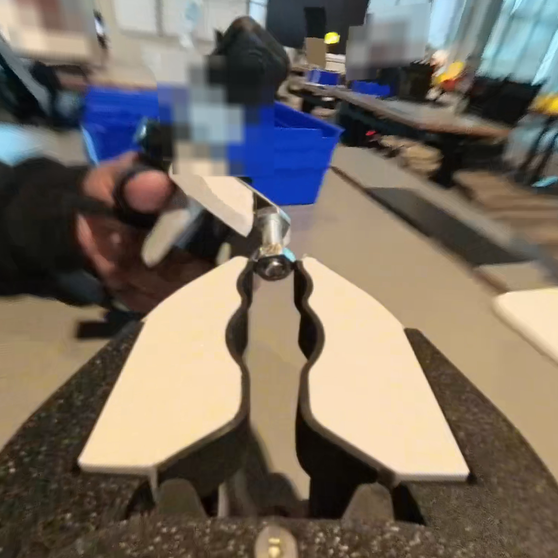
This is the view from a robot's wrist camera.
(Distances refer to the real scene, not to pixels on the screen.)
dist the spot at [507, 220] to the spot at [58, 86]: 3.24 m
camera proximity the spot at [146, 307] vs the spot at [58, 86]: the spot at [146, 307]
greater camera distance (the spot at [310, 49], the spot at [243, 301]): the spot at [310, 49]
